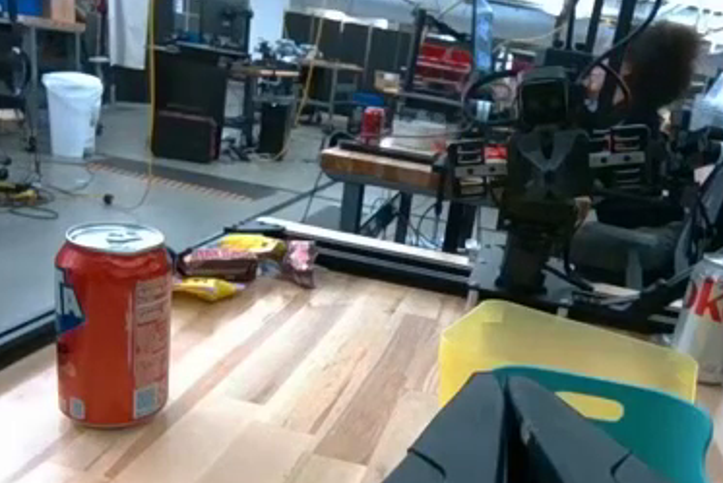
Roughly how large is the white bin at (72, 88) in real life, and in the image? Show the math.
Actual span ≈ 62.7 cm
Opposite edges: (72, 72), (72, 158)
Span in pixels = 158 − 72 = 86 px
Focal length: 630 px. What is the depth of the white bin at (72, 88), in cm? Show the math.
Depth = focal length × actual span / span in pixels = 630 × 62.7 / 86 = 459.3 cm
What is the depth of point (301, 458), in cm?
41.0
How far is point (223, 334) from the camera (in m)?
0.56
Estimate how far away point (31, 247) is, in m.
3.14
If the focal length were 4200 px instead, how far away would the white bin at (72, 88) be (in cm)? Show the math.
Depth = focal length × actual span / span in pixels = 4200 × 62.7 / 86 = 3062.1 cm
